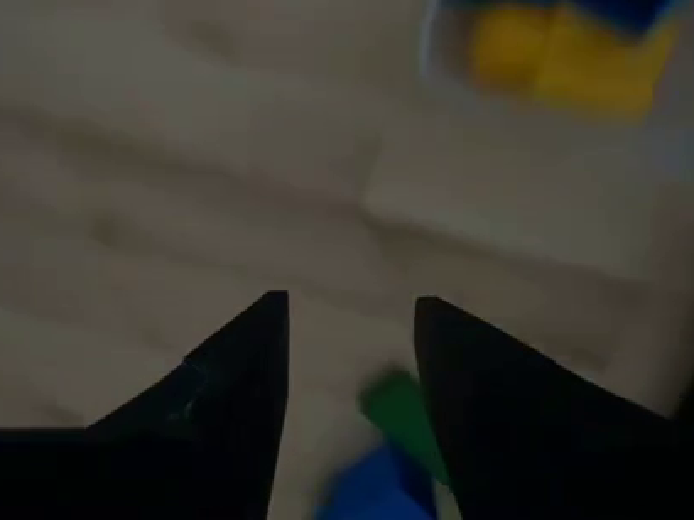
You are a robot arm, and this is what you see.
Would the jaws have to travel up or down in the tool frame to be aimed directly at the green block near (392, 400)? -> Down.
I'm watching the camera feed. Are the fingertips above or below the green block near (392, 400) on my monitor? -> Above.
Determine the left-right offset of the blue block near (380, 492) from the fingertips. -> 2.3 cm to the right.
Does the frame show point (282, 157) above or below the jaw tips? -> Above.
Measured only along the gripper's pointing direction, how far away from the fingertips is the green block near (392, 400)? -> About 10.9 cm.
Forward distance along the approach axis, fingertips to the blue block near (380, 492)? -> About 9.1 cm.
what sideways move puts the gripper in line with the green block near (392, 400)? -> 2.9 cm to the right.
